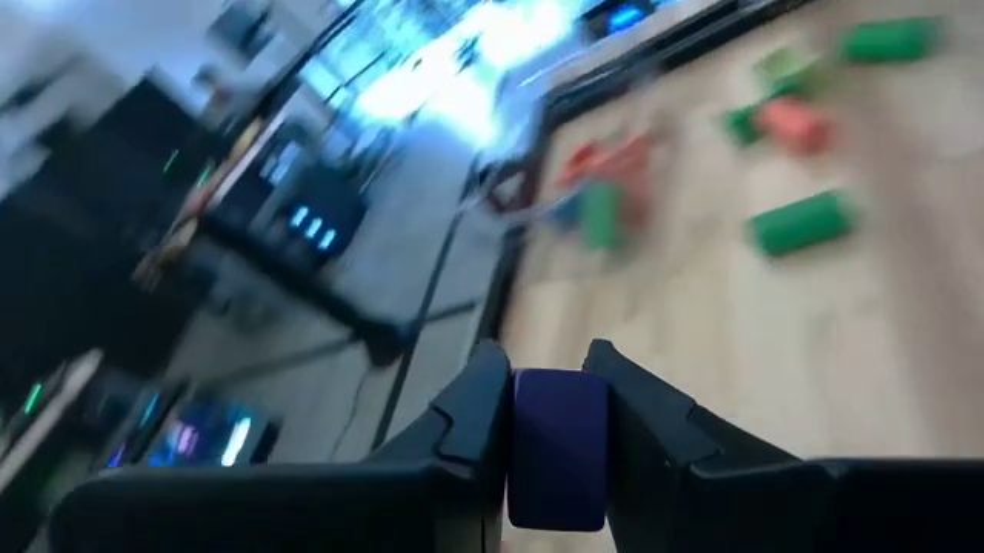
Tell me if the green cylinder at (807, 221) would slide into a 7.3cm opening without touching the sides. Yes or no?
yes
